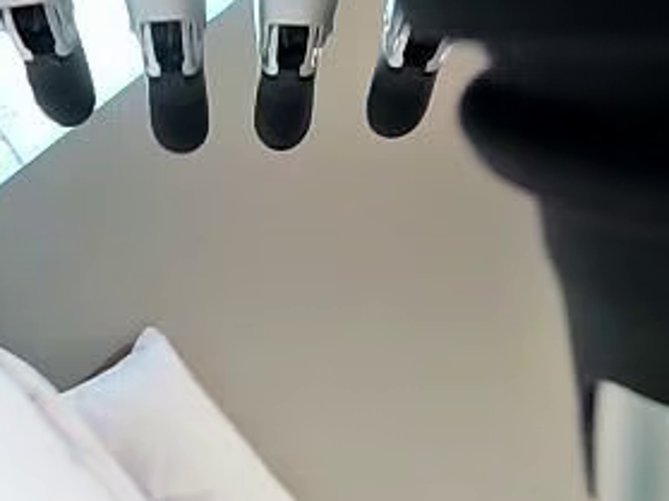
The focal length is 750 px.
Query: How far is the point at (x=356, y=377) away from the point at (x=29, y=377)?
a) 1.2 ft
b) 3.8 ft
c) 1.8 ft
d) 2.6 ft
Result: c)
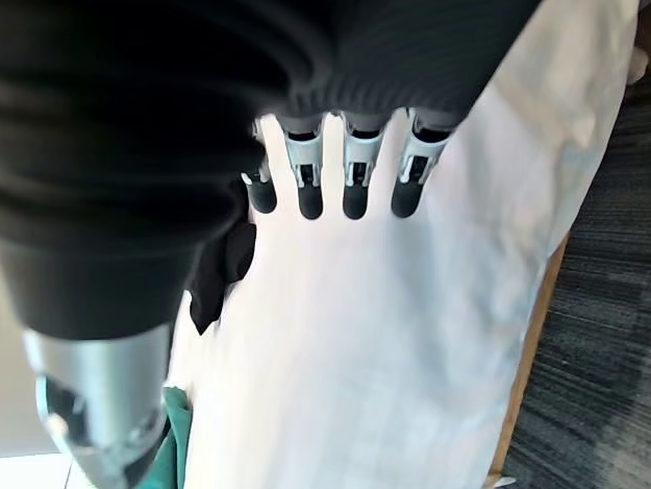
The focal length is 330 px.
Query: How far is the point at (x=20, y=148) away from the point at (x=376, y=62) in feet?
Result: 0.2 ft.
